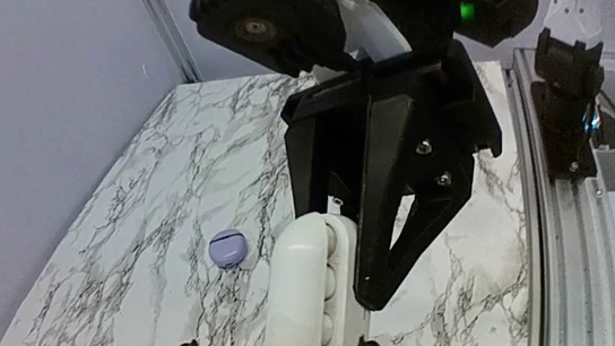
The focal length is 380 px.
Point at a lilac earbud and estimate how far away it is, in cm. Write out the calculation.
Pixel: (228, 248)
Endpoints: (209, 248), (247, 248)
Span in the image = 247 - 209 = 38 px
True span ~ 4.7 cm
Distance from the camera = focal length * true span / span in the image = 380 * 4.7 / 38 = 47.0 cm
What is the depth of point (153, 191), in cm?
61.5
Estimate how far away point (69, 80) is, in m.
0.631
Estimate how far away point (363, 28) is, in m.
0.154
